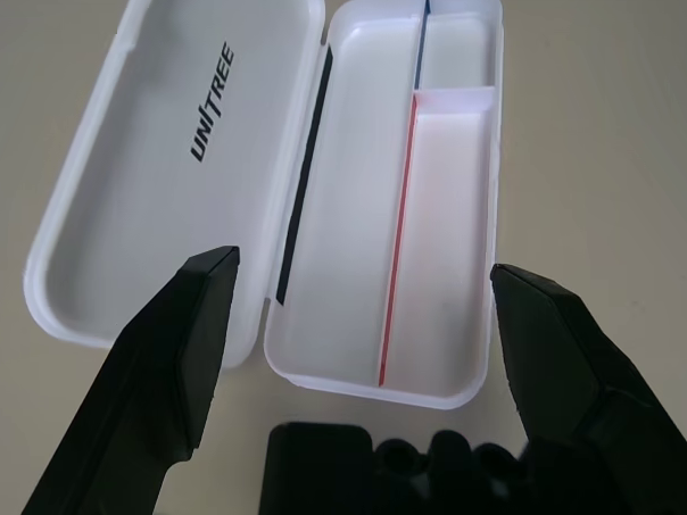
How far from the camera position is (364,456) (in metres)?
0.060

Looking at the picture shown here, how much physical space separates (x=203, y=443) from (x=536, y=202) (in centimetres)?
17.2

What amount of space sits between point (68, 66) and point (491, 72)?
0.928ft

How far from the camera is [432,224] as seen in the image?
0.632 ft

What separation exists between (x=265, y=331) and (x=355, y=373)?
42 mm

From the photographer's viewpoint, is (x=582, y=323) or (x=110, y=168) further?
(x=110, y=168)

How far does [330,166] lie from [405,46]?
76mm

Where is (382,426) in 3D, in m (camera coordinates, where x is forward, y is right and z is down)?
(0.171, 0.015, 0.065)

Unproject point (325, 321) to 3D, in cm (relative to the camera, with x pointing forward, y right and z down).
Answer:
(18.9, -0.8, 2.7)

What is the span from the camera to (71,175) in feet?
0.408

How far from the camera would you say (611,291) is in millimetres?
168

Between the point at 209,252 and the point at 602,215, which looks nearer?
the point at 209,252

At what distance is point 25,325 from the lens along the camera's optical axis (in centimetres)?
23.2

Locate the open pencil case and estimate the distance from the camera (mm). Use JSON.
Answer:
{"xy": [200, 117], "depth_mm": 171}

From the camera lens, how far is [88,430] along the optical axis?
66 millimetres

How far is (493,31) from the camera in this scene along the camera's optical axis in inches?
8.64

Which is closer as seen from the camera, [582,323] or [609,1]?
[582,323]

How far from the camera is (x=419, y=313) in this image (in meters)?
0.182
